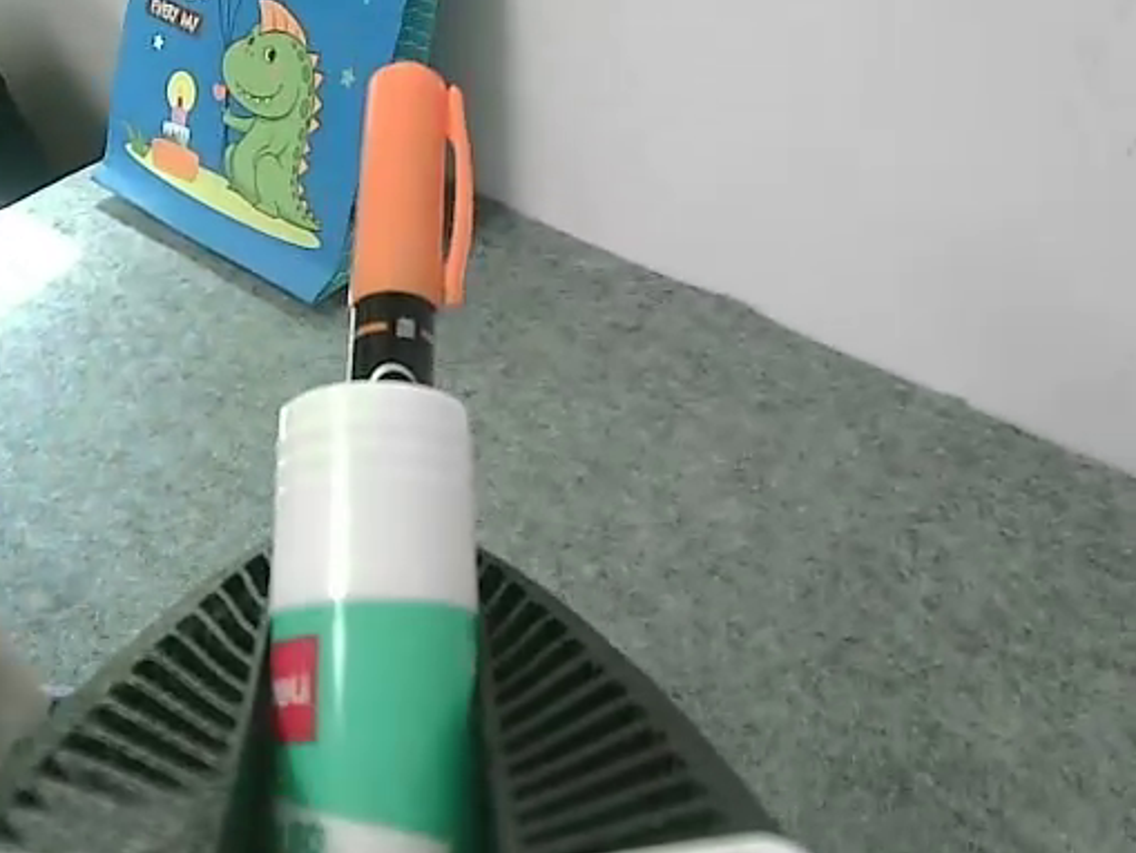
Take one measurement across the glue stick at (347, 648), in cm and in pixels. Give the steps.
Physical size ≈ 2.2 cm
Edges: (271, 648), (474, 648)
Size in pixels = 474 - 271 = 203 px
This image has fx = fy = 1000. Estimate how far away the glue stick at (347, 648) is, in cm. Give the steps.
Depth = focal length * physical size / size in pixels = 1000 * 2.2 / 203 = 10.8 cm
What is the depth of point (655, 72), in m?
0.450
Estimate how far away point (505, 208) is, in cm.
55.7
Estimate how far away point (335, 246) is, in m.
0.486
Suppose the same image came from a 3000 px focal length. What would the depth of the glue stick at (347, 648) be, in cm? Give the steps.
Depth = focal length * physical size / size in pixels = 3000 * 2.2 / 203 = 32.5 cm
